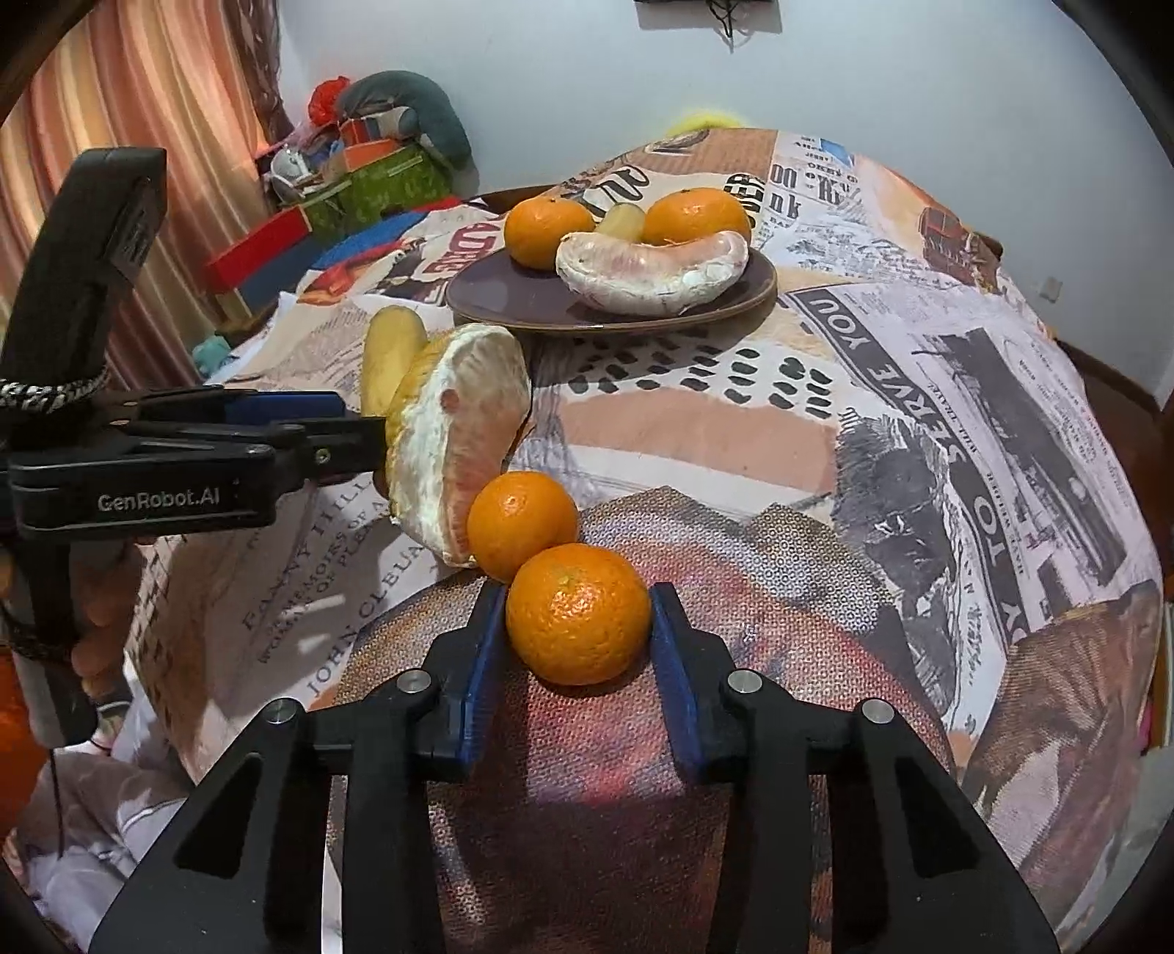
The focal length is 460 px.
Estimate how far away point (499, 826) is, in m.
0.087
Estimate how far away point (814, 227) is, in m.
0.330
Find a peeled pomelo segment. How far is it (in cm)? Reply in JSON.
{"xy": [458, 409], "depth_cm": 14.7}
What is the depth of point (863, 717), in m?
0.060
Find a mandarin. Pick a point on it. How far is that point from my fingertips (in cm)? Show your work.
Where the fingertips would meet: pixel (578, 611), depth ≈ 12.9 cm
Mandarin: pixel (577, 604), depth ≈ 10.0 cm
Ahead = object depth − fingertip depth = 10.0 − 12.9 = -2.9 cm
Right of the fingertips ≈ -0.1 cm
Down from the fingertips ≈ -1.0 cm
Total distance = √(ahead² + right² + down²) = √((-2.9)² + (-0.1)² + (-1.0)²) = 3.1 cm
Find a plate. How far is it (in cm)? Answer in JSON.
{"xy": [495, 289], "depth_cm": 26.4}
